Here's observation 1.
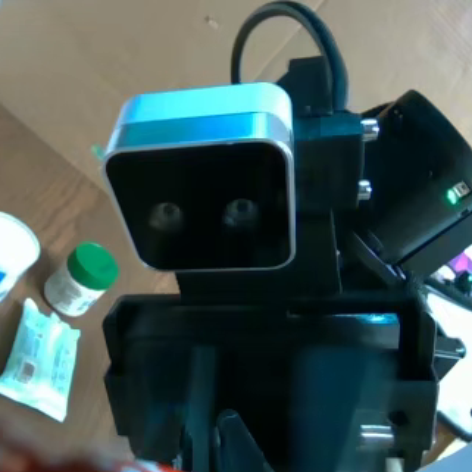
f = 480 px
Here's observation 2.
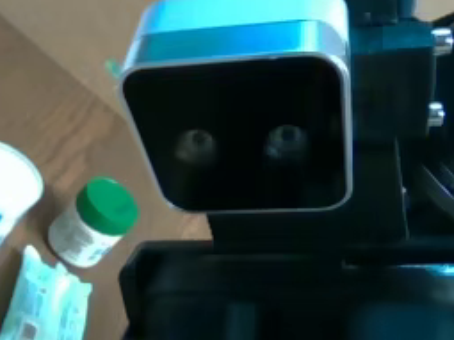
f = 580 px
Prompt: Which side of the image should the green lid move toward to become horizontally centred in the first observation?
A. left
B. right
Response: B

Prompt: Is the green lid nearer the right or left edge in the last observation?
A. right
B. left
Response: B

